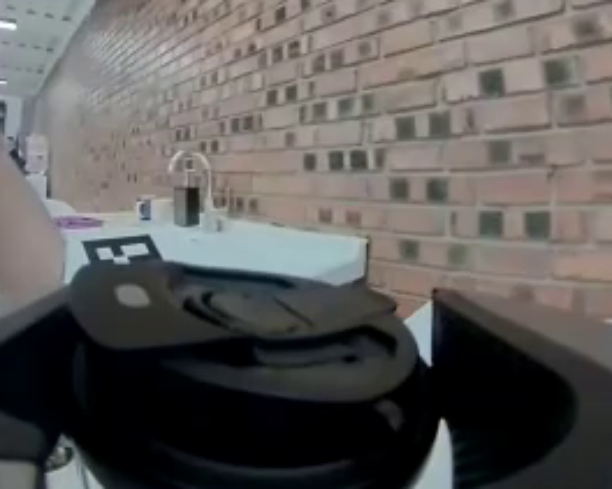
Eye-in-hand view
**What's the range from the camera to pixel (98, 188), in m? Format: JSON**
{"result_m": 2.06}

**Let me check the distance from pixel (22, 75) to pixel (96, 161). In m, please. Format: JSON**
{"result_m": 2.82}

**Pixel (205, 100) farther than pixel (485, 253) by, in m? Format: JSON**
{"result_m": 0.49}

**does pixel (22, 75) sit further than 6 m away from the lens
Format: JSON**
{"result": false}

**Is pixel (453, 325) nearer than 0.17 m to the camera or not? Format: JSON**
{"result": true}

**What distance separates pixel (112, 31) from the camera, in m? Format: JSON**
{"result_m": 1.79}

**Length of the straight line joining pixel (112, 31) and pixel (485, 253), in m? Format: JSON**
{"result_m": 2.42}

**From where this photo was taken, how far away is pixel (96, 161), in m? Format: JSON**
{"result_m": 2.08}

